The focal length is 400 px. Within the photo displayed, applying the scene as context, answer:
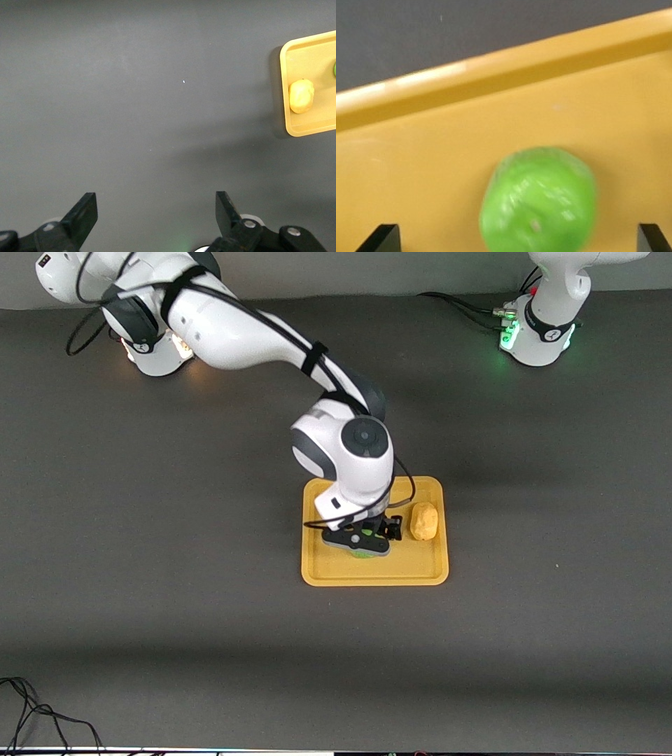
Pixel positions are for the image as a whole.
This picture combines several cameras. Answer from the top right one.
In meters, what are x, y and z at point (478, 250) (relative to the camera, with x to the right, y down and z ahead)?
(-0.018, 0.087, 0.294)

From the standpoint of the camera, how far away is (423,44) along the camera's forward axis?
0.952ft

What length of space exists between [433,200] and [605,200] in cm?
12.2

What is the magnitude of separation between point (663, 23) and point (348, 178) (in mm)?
243

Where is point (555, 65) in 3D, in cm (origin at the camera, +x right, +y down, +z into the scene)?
(3.4, -4.1, 26.6)

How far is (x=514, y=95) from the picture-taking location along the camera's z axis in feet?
0.930

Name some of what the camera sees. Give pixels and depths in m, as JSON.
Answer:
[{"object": "apple", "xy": [538, 209], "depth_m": 0.209}]

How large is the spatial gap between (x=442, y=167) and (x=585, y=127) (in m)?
0.105

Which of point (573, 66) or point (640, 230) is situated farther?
point (573, 66)

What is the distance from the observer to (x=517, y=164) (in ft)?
0.757

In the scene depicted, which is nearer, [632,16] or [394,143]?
[632,16]

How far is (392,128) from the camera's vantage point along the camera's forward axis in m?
0.295

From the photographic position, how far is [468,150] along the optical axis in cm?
29.0

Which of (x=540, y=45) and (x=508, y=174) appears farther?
(x=540, y=45)

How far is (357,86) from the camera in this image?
0.977 ft

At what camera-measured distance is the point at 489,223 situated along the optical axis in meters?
0.219

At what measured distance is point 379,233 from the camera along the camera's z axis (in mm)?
146

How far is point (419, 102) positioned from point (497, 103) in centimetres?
5.4
